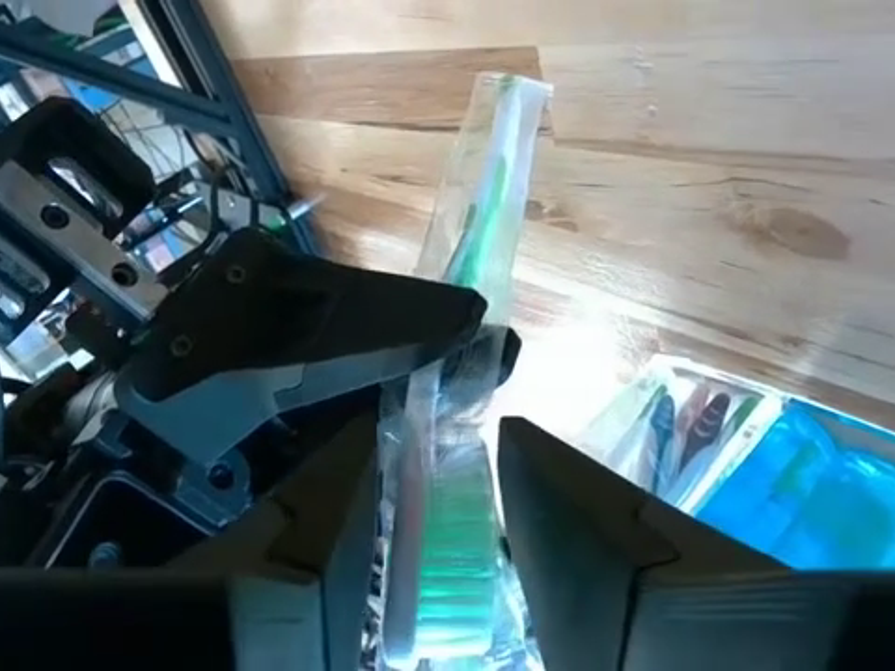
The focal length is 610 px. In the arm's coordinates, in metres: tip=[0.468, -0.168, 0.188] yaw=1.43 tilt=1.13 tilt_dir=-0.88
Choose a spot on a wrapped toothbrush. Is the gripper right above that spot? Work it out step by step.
Wrapped toothbrush: at (437, 513)
Going straight down, the gripper lands at: (451, 446)
Gap right in the image ≈ 0.007 m (measured in the arm's xy plane; from this camera angle, the point appears left of the landing spot)
Gap up in the image ≈ -0.003 m
Image right, in the arm's axes = (cos(yaw), sin(yaw)) = (cos(1.43), sin(1.43)) = (0.140, 0.990)
Image up, in the arm's axes = (-sin(yaw), cos(yaw)) = (-0.990, 0.140)
Move = gap right * image right + gap up * image up = 0.007 * (0.140, 0.990) + (-0.003) * (-0.990, 0.140) = (0.004, 0.007) m
Goal = tip + move = (0.468, -0.168) + (0.004, 0.007) = (0.472, -0.161) m
Length of the move = sqrt(0.004^2 + 0.007^2) = 0.008 m
Lined up (within 0.02 m)? 0.008 < 0.02, so yes
